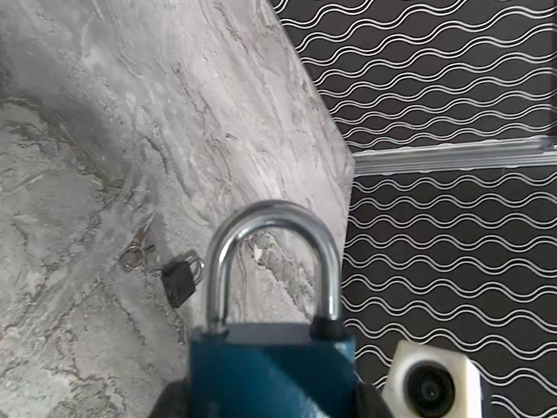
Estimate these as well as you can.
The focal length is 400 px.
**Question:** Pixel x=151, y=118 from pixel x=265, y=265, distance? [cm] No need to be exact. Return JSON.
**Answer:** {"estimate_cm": 25}

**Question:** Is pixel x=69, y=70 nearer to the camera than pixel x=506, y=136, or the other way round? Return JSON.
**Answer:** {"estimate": "pixel x=69, y=70"}

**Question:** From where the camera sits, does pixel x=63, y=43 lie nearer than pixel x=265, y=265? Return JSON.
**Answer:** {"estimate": true}

